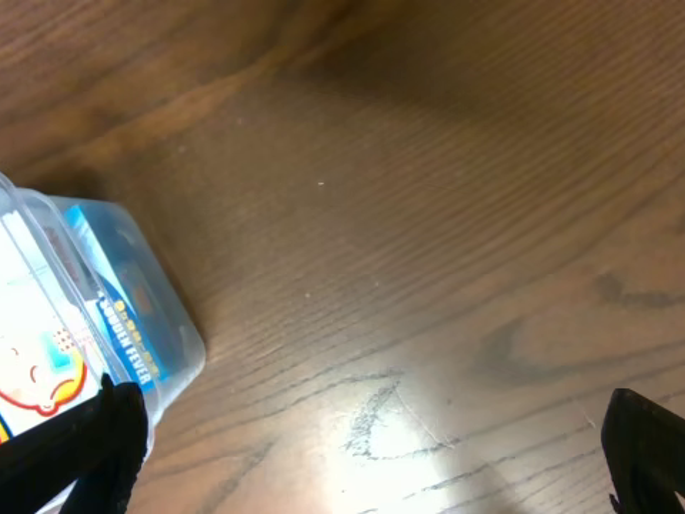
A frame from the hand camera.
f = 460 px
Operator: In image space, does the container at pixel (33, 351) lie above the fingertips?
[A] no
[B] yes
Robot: B
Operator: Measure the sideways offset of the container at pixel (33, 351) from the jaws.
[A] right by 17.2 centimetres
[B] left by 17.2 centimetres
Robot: B
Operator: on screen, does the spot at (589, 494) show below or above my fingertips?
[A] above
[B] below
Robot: B
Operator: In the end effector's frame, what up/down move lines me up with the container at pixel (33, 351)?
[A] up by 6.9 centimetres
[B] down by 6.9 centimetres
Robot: B
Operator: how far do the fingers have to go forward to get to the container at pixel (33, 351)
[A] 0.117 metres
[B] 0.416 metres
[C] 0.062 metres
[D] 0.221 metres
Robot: A
